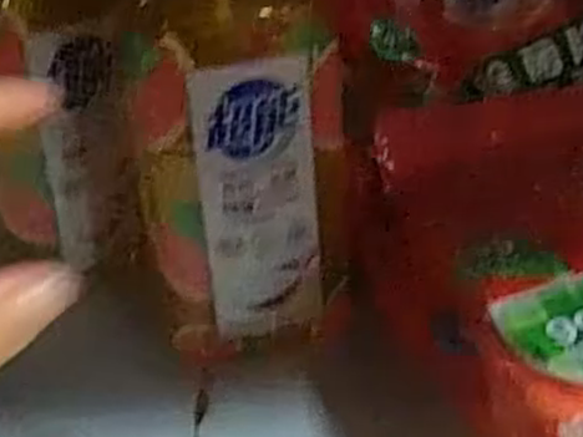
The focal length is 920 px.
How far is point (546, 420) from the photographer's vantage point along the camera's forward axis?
337 mm

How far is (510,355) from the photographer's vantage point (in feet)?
1.206

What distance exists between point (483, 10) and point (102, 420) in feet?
1.109

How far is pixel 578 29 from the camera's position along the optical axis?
57.8 cm

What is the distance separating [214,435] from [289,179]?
13.1 cm

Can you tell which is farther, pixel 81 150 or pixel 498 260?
pixel 81 150

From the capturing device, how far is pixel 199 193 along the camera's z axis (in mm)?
453

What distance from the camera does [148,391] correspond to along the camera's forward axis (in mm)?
497

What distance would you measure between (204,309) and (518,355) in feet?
0.585

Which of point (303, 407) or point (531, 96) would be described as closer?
point (303, 407)

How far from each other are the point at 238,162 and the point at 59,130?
0.124 m

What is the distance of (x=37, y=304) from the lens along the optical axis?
20.4 cm

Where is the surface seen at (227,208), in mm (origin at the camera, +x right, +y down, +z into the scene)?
(-32, -5, 454)

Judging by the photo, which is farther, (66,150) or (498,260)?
(66,150)

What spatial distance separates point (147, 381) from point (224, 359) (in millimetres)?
46

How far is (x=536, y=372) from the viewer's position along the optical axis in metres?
0.353

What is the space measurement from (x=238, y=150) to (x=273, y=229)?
5.0 cm

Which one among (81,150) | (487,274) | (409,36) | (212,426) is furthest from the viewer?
(409,36)

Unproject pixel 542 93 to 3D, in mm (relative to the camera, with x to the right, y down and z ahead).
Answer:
(152, -76, 574)

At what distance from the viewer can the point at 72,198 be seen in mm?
523

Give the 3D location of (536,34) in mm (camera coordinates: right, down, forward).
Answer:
(149, -113, 577)

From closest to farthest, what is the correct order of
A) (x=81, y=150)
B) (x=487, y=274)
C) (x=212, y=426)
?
(x=487, y=274), (x=212, y=426), (x=81, y=150)

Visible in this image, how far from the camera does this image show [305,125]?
1.460 ft
